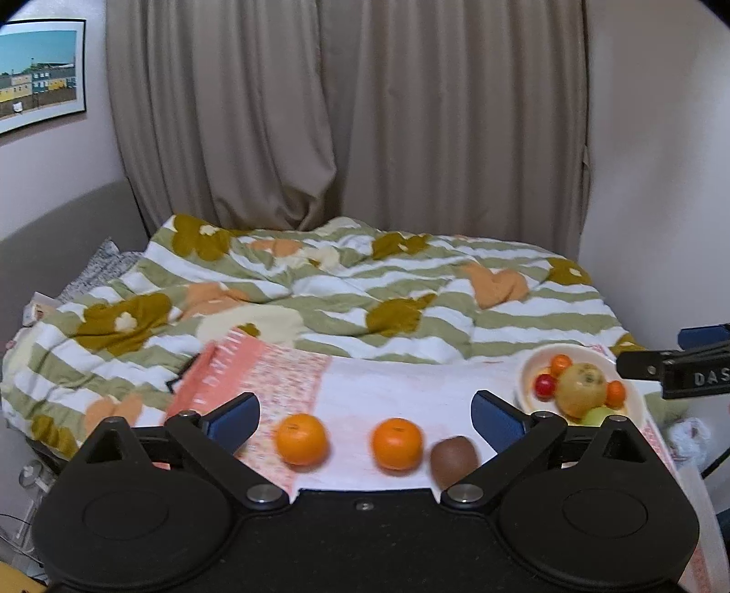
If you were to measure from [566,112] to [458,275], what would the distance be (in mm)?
947

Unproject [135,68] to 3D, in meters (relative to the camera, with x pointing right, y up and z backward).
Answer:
(-1.076, 1.166, -0.979)

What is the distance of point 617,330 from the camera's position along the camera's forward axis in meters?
0.76

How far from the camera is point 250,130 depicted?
117.7 cm

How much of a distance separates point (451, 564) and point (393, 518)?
1.5 cm

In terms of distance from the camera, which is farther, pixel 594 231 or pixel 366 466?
pixel 594 231

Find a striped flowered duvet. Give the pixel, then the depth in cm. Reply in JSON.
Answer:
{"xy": [365, 296], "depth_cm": 95.1}

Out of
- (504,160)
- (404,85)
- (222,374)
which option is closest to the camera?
(222,374)

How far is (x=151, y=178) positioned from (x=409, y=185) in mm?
1233

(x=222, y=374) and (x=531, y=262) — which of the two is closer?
(x=222, y=374)

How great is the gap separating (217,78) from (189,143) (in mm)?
326

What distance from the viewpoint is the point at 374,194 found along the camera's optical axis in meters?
1.41

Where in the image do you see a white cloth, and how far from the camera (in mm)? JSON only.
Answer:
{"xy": [387, 382], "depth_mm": 450}

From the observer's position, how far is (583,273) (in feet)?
3.59

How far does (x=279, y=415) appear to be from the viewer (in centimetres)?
40.5

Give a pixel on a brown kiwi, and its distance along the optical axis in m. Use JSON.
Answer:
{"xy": [454, 460], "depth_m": 0.306}

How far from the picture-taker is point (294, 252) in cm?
114.0

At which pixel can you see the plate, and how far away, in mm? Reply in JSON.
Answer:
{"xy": [538, 356], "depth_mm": 436}

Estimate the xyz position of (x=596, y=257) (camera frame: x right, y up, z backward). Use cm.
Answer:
(94.2, 24.6, -115.3)

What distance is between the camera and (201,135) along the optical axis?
118.4 cm

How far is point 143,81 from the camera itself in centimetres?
101.8
